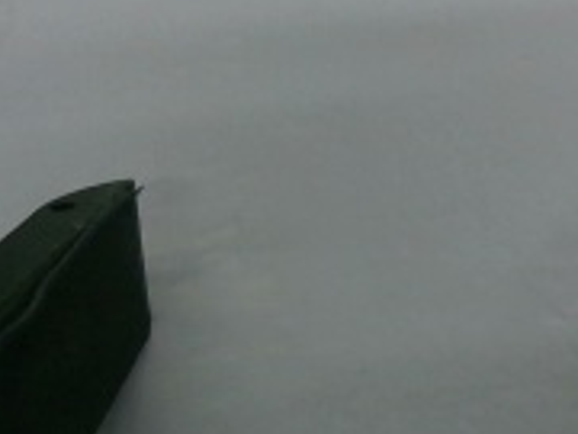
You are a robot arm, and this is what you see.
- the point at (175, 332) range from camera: 0.105 m
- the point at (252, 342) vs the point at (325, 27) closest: the point at (252, 342)
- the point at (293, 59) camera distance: 0.124 m
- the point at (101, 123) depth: 0.123 m
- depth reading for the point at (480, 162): 0.112 m
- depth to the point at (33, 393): 0.069 m
